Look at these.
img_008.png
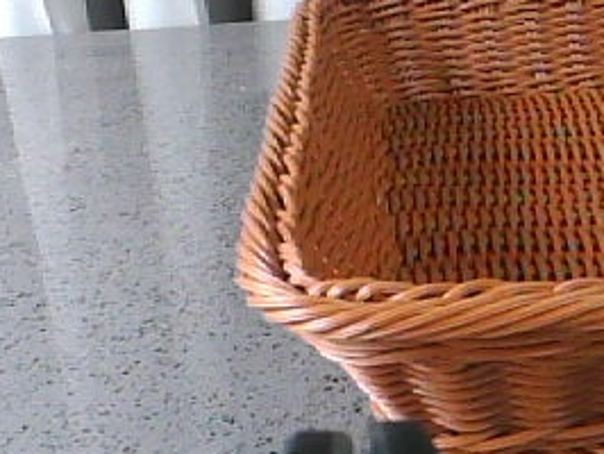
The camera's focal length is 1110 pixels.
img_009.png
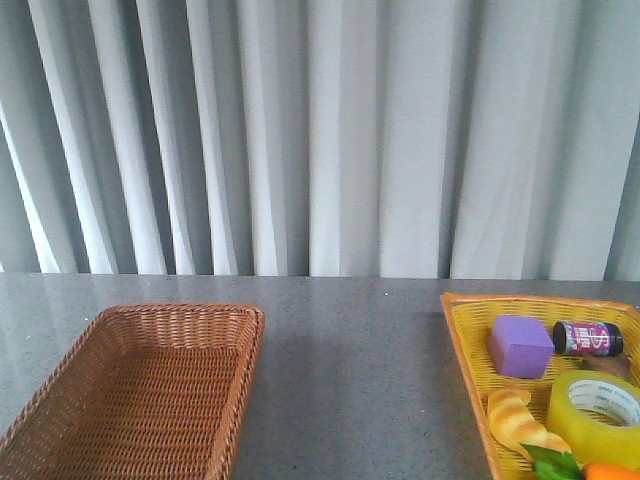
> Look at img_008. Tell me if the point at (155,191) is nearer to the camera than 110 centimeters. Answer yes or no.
yes
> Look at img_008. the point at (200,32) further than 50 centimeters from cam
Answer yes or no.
yes
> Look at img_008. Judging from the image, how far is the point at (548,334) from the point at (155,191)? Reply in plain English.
Just about 28.7 centimeters.
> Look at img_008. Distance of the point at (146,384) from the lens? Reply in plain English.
35.6 centimeters.
